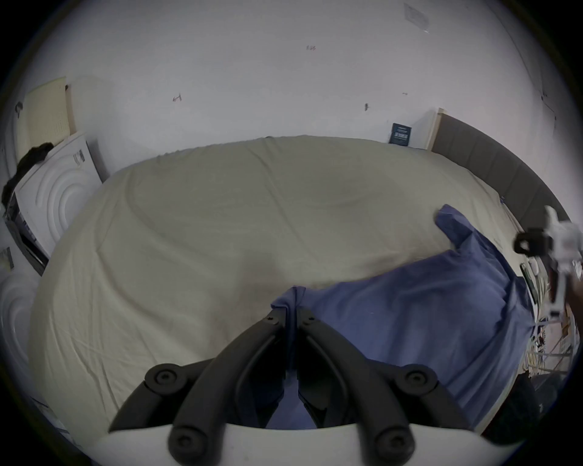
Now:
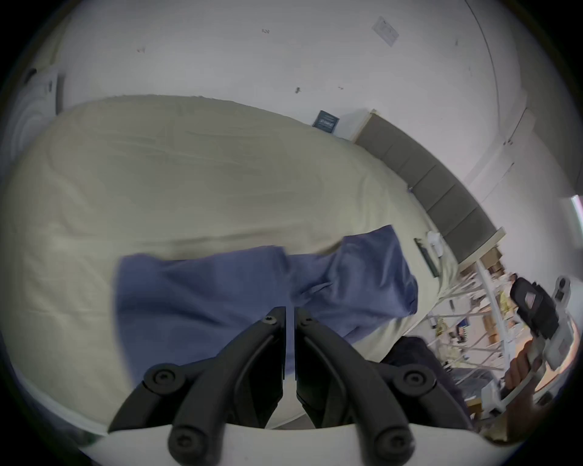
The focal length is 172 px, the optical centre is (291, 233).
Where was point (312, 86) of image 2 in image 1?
[377, 99]
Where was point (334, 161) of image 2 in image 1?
[442, 192]
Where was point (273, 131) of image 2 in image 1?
[373, 170]
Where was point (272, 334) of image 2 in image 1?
on the gripper
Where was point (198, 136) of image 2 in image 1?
[309, 206]
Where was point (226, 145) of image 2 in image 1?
[351, 215]
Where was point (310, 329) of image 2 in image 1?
on the gripper
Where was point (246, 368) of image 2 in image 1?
on the gripper
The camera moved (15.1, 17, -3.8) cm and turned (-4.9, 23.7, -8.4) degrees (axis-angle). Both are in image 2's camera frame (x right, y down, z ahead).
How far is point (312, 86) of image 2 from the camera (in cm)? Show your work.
Match in image 1: (377, 99)
Lens distortion: too large to triangulate
Estimated depth ≈ 81.8 cm
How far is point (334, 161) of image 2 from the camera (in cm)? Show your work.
Match in image 1: (442, 192)
Lens distortion: too large to triangulate
Estimated depth ≈ 64.6 cm
